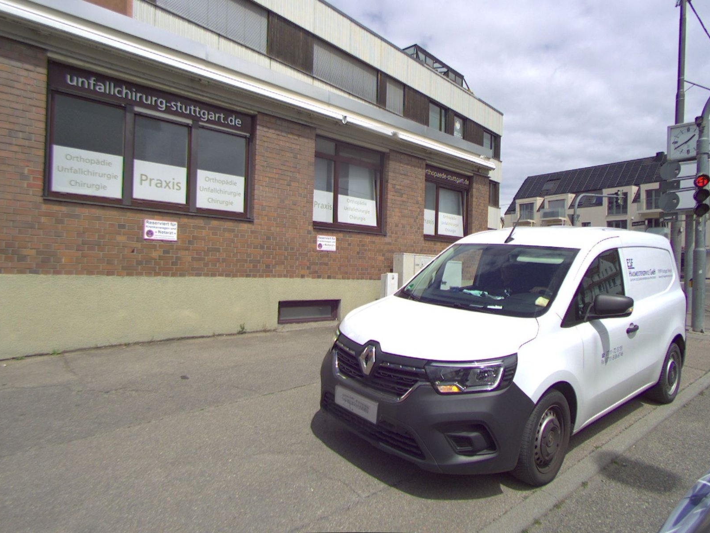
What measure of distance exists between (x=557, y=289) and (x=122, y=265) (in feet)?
18.8

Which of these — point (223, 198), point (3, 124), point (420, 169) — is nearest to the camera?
point (3, 124)

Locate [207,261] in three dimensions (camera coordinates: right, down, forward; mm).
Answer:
(-2387, -72, 7169)

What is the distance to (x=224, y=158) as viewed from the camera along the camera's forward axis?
749 centimetres

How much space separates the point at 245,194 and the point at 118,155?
204cm

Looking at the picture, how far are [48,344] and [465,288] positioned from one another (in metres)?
5.40

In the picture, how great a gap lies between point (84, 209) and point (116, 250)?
0.66 metres

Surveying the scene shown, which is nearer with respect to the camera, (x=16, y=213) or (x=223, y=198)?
(x=16, y=213)

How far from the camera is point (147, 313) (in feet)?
21.7

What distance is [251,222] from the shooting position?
7652 millimetres

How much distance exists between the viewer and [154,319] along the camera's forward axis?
665 cm

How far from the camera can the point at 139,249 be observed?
6498 millimetres

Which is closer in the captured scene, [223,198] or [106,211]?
[106,211]

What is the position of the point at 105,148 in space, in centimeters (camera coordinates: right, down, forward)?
(-356, -162, 630)

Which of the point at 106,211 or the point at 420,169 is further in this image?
the point at 420,169

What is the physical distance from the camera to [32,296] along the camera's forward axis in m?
5.69

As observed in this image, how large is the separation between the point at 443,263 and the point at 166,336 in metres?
4.54

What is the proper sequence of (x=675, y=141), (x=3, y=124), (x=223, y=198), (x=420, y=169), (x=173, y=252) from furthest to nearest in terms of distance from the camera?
(x=675, y=141)
(x=420, y=169)
(x=223, y=198)
(x=173, y=252)
(x=3, y=124)

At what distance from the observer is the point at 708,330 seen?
8914 millimetres

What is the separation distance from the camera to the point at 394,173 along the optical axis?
32.5 feet

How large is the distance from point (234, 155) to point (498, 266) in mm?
4967

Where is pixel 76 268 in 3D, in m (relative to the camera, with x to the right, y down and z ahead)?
(-3.77, 0.03, 6.00)

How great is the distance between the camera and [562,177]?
5453cm
